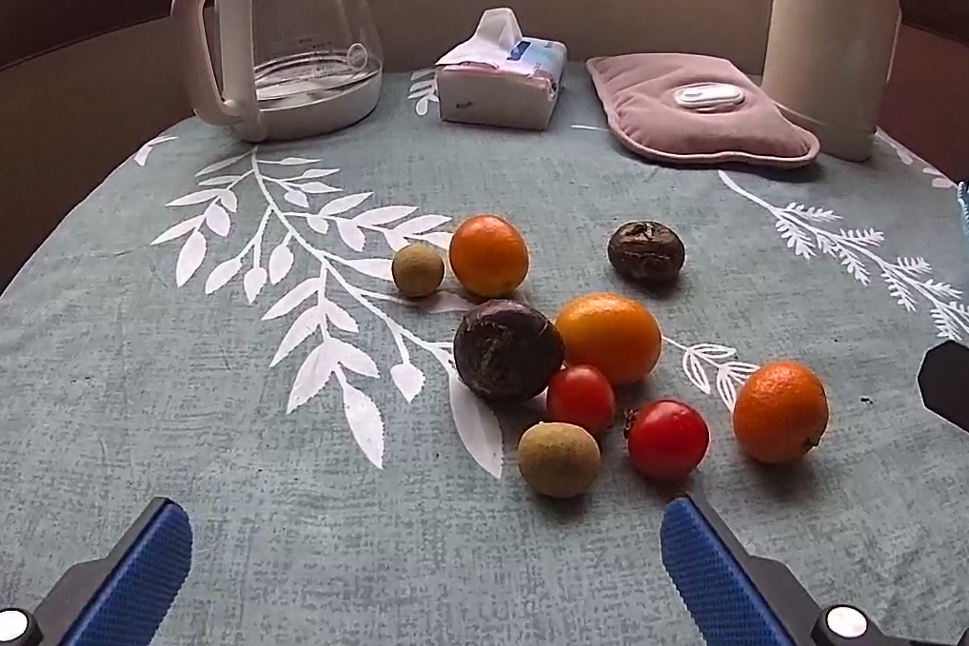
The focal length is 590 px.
For the smaller orange @ (x=490, y=261), the width is 3.7cm.
